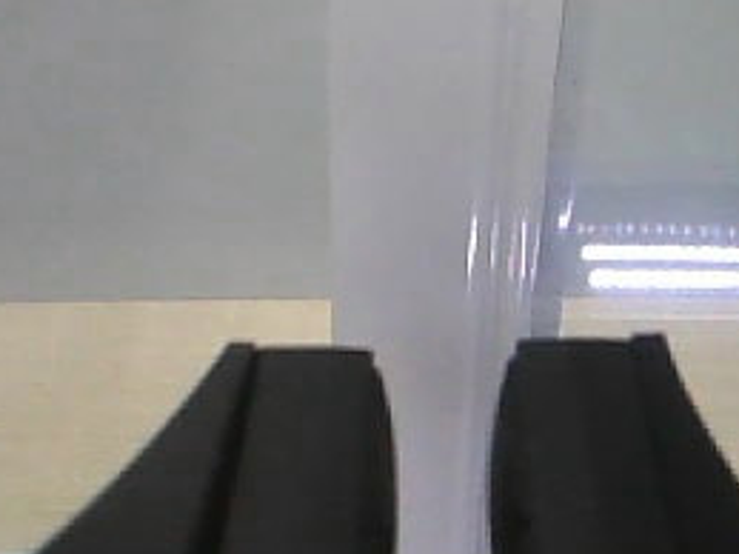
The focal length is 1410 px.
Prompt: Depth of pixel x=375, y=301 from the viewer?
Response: 52.6 cm

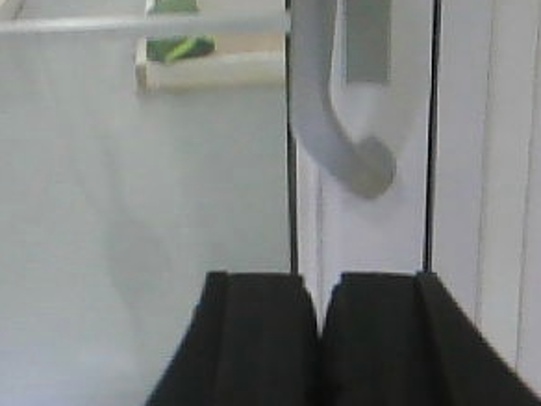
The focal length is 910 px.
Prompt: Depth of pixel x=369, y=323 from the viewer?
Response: 10.5 cm

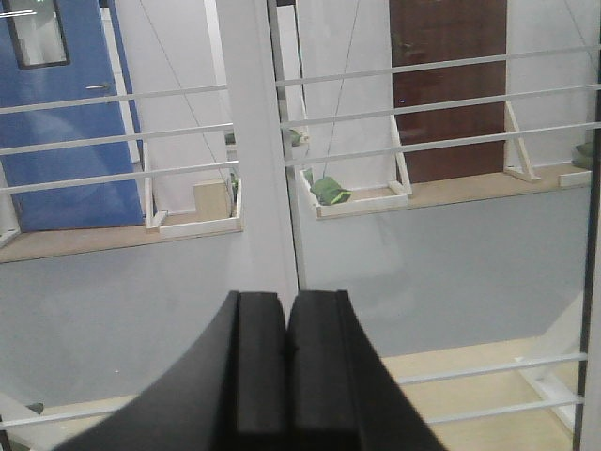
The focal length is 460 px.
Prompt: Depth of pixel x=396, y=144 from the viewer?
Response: 83.3 cm

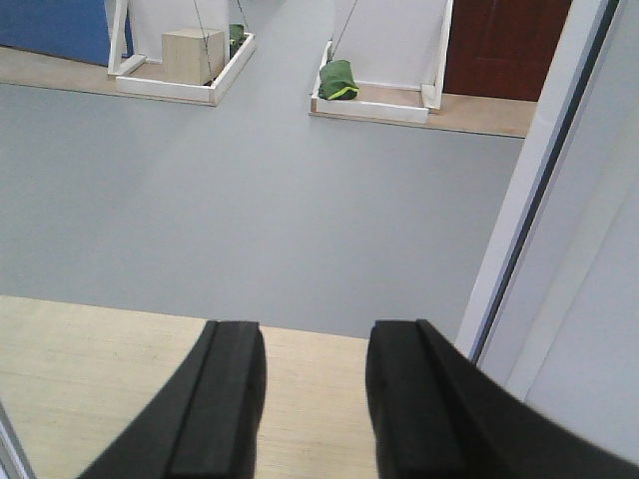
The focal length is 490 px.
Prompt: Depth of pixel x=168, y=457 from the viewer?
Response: 7.7 cm

